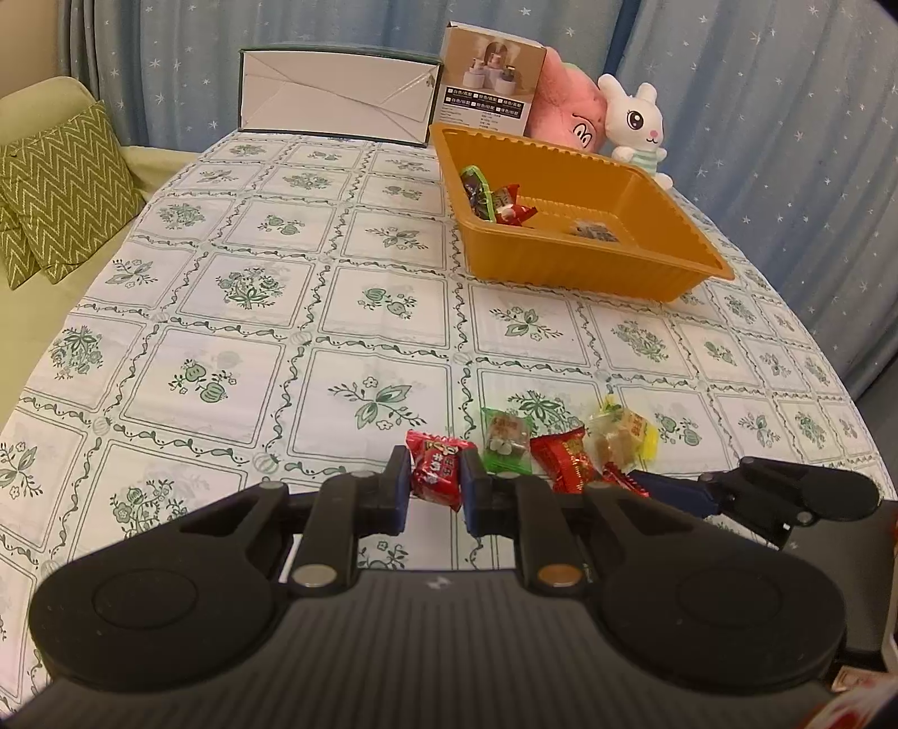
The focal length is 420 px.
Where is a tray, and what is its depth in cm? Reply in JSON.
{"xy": [590, 281], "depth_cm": 33.3}
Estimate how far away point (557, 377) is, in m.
0.27
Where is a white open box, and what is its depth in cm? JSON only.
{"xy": [337, 96], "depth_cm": 46.8}
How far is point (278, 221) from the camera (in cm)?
33.5
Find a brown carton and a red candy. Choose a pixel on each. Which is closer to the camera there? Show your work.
Brown carton: pixel (494, 73), depth ~ 47.1 cm
Red candy: pixel (435, 469), depth ~ 13.9 cm
Comparison: 13.9 < 47.1
Answer: red candy
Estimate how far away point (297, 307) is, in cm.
26.8
